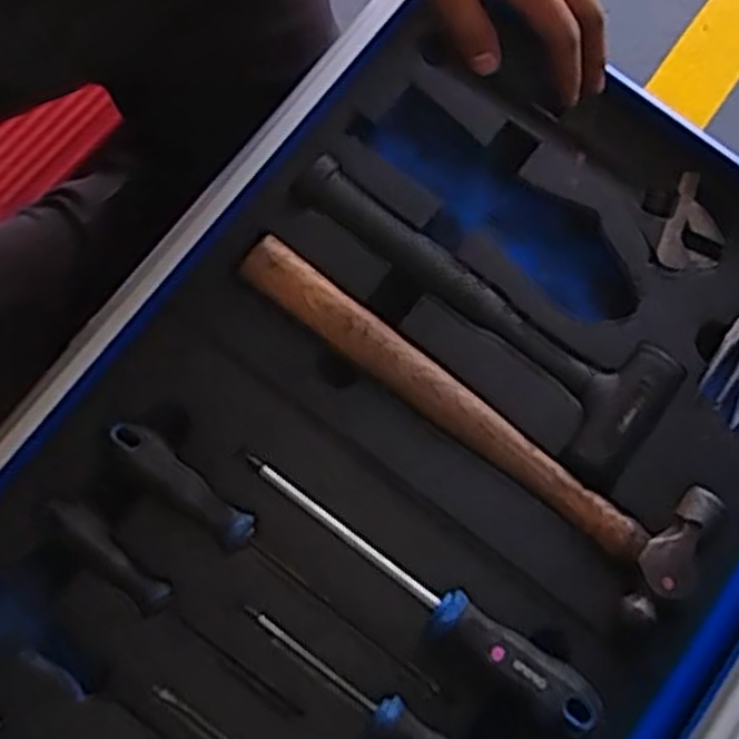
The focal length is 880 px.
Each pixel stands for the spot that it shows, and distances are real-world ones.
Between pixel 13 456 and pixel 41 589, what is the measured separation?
0.084 meters

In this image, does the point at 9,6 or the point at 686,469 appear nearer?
the point at 9,6

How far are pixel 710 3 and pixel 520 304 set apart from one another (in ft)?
3.139

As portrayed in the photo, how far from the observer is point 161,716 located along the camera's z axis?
55.0 cm

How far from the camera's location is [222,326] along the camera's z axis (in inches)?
22.13

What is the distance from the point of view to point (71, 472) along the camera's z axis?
0.562 m

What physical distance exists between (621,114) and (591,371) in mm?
175

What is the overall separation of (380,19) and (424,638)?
1.247 ft

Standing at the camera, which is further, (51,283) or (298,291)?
(51,283)

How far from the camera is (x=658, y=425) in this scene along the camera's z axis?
0.540m

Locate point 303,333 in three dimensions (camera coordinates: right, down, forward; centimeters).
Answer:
(-3.9, -2.5, 55.6)

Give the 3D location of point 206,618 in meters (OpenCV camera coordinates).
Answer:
(-0.091, 0.140, 0.552)

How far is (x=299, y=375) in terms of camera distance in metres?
0.556

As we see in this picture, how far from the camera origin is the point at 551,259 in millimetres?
561

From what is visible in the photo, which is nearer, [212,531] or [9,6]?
[9,6]

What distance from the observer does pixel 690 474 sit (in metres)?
0.538

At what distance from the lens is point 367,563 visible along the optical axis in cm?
54.8

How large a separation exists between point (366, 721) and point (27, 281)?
37.6 cm

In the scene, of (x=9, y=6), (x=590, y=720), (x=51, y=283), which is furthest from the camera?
(x=51, y=283)

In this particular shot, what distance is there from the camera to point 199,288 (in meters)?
0.562

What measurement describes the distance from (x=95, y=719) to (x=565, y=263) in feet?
1.257

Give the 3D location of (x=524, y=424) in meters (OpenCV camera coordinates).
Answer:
(0.098, 0.033, 0.549)

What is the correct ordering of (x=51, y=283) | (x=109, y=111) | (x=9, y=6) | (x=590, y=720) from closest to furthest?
(x=9, y=6) < (x=590, y=720) < (x=51, y=283) < (x=109, y=111)
